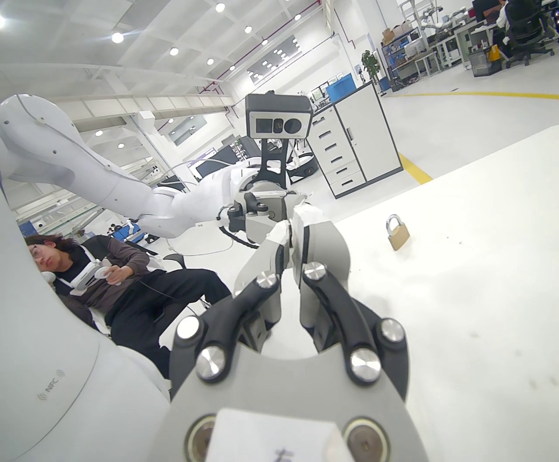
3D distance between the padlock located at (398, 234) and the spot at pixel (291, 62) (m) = 6.42
